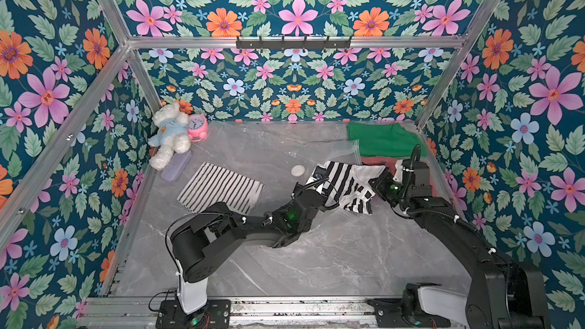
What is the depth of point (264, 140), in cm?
115.8
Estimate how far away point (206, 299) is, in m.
0.638
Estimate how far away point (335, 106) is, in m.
1.205
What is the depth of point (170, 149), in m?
1.048
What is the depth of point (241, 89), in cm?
112.3
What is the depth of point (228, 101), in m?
1.171
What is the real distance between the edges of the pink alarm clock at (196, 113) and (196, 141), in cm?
13.7
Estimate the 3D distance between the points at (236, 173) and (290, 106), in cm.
39.1
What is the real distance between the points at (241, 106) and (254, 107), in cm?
5.5
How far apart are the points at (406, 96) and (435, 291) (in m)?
0.800
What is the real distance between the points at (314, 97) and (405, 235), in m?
0.635
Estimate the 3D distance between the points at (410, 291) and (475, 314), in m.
0.244
